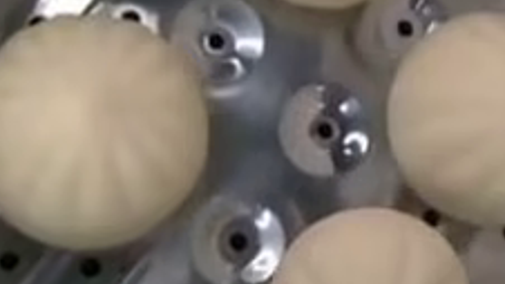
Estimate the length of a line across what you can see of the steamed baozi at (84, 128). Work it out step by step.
Actual span: about 7.1 cm
Endpoints: (84, 19), (84, 249)
Apparent span = 249 - 19 = 230 px
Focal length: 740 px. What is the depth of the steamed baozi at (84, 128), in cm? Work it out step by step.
Distance = focal length * actual span / apparent span = 740 * 7.1 / 230 = 22.8 cm
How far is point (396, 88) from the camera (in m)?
0.259
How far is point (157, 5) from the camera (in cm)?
26.7
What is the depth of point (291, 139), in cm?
26.6
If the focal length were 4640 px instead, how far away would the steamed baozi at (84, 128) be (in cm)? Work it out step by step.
Distance = focal length * actual span / apparent span = 4640 * 7.1 / 230 = 143.2 cm
